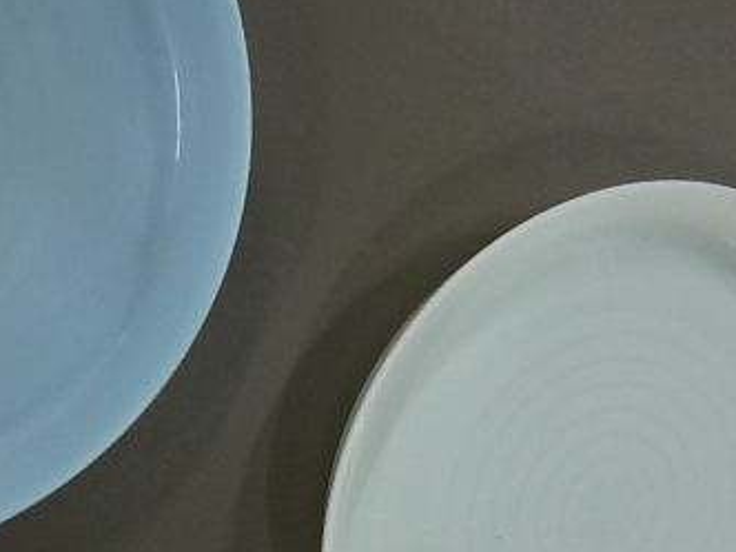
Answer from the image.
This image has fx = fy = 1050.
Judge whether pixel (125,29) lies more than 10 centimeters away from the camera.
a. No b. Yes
b
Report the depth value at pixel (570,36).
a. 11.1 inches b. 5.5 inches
a
